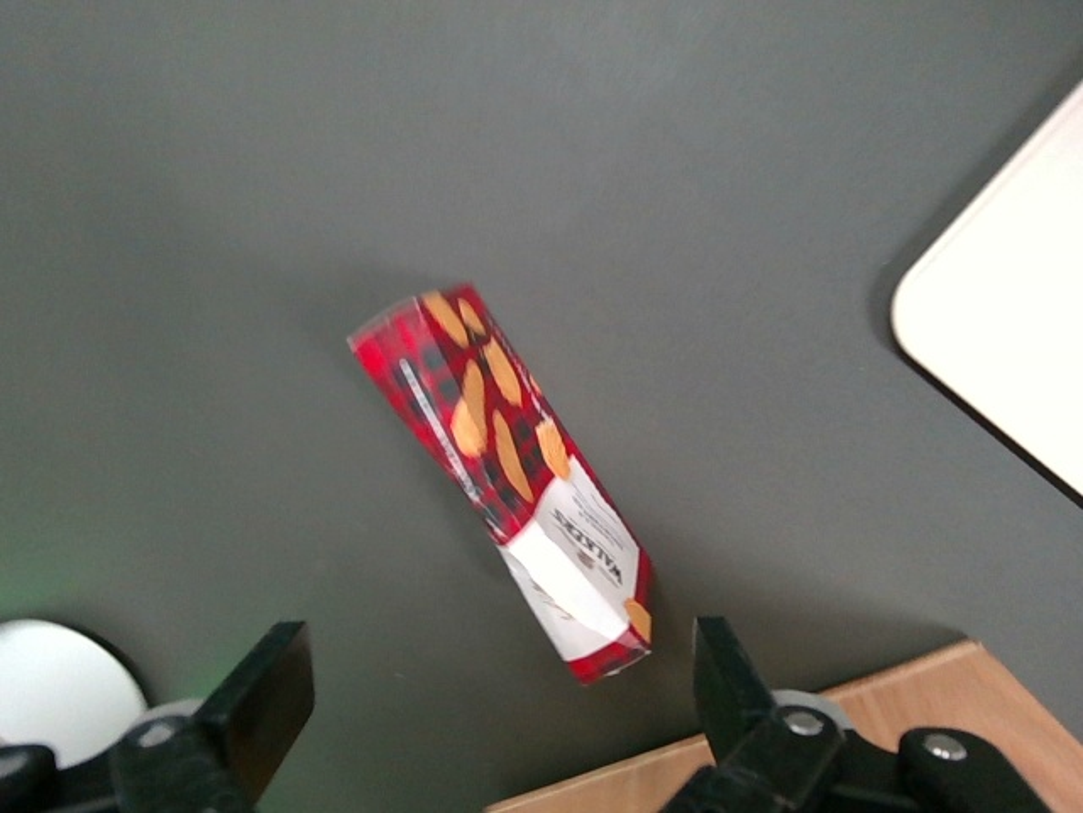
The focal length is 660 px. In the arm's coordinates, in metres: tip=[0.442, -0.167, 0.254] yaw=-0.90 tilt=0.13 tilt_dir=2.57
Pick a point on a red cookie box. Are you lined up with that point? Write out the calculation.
Red cookie box: pixel (508, 492)
Where the gripper would land: (572, 417)
Offset right in the image ≈ -0.024 m
Offset up in the image ≈ -0.016 m
Image right, in the arm's axes = (cos(yaw), sin(yaw)) = (cos(-0.90), sin(-0.90)) = (0.622, -0.783)
Image up, in the arm's axes = (-sin(yaw), cos(yaw)) = (0.783, 0.622)
Move = offset right × image right + offset up × image up = -0.024 × (0.622, -0.783) + (-0.016) × (0.783, 0.622) = (-0.027, 0.009) m
Target = tip + move = (0.442, -0.167) + (-0.027, 0.009) = (0.415, -0.158) m
Length of the move = √((-0.027)² + 0.009²) = 0.028 m
Lined up (within 0.02 m)? 0.028 ≥ 0.02, so no
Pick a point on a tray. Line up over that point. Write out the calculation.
Tray: pixel (1016, 324)
Where the gripper would land: (572, 417)
Offset right in the image ≈ 0.246 m
Offset up in the image ≈ 0.058 m
Image right, in the arm's axes = (cos(yaw), sin(yaw)) = (cos(-0.90), sin(-0.90)) = (0.622, -0.783)
Image up, in the arm's axes = (-sin(yaw), cos(yaw)) = (0.783, 0.622)
Move = offset right × image right + offset up × image up = 0.246 × (0.622, -0.783) + 0.058 × (0.783, 0.622) = (0.198, -0.157) m
Target = tip + move = (0.442, -0.167) + (0.198, -0.157) = (0.640, -0.324) m
Length of the move = √(0.198² + (-0.157)²) = 0.253 m
Lined up before the move (within 0.02 m)? 0.253 ≥ 0.02, so no
